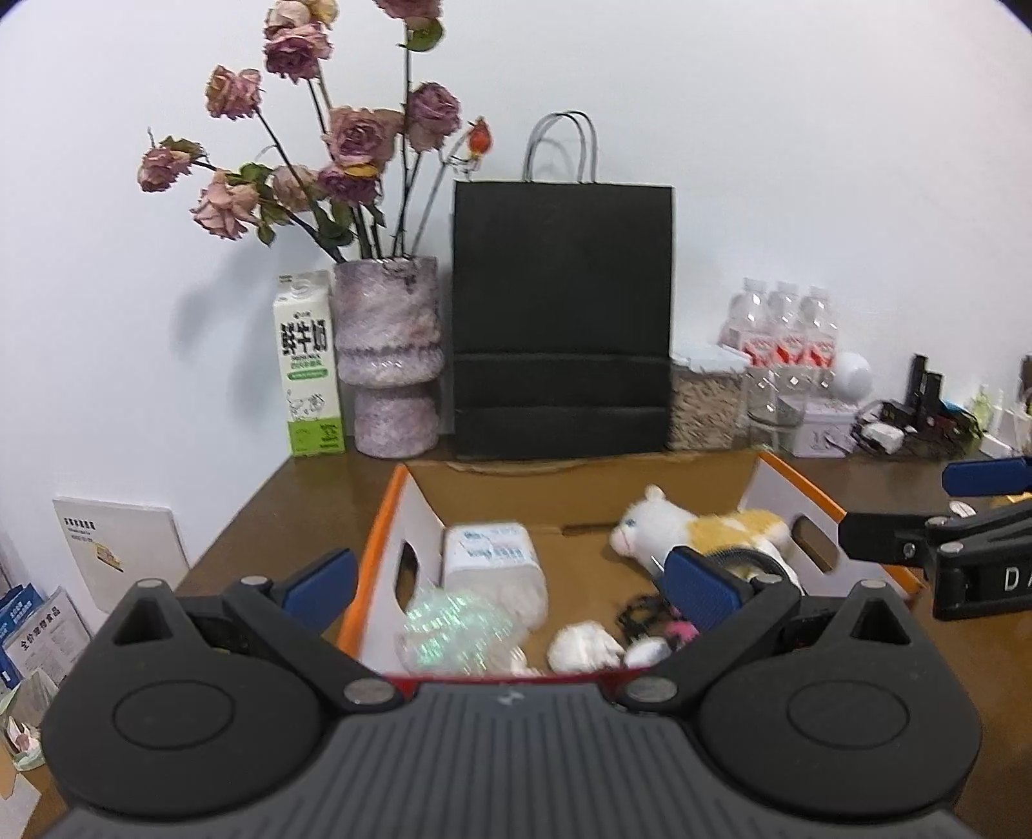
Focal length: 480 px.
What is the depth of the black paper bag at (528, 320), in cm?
54.9
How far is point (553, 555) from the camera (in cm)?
38.7
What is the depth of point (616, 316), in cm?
52.7
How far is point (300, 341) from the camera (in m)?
0.545
